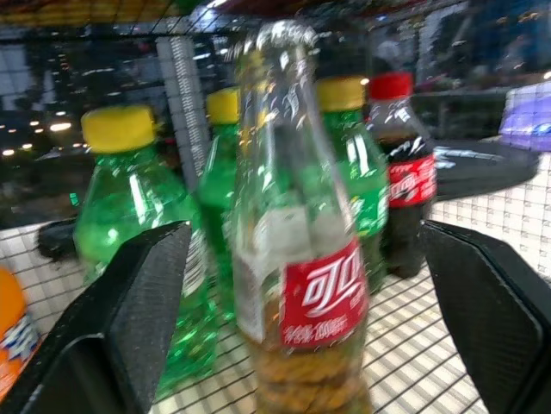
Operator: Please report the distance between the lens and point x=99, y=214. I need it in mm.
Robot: Approx. 164mm.
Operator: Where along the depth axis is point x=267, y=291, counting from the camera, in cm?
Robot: Approx. 12.3cm.
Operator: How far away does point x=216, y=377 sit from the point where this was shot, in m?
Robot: Approx. 0.212m.
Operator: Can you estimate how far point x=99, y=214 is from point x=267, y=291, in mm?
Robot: Approx. 96mm.
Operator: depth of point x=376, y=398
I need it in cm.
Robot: Approx. 18.6cm.
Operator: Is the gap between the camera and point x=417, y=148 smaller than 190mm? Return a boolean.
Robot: False
